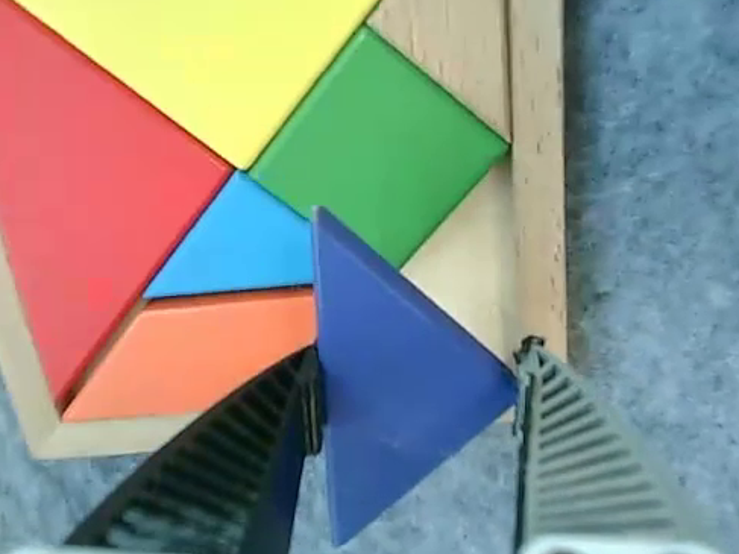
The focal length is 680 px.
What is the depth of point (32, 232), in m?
0.138
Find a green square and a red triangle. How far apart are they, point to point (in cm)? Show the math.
Green square: pixel (381, 146), depth ≈ 12.8 cm
Red triangle: pixel (44, 184), depth ≈ 13.4 cm
Difference in the image plane ≈ 6.6 cm
Depth difference = 13.4 - 12.8 = 0.6 cm
Distance = √(difference in the image plane² + depth difference²) = √(6.6² + 0.6²) = 6.6 cm
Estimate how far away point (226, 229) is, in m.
0.137
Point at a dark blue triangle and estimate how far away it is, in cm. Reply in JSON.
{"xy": [396, 395], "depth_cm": 12.5}
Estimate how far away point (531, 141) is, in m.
0.128
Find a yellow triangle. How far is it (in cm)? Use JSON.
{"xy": [213, 3], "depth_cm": 11.8}
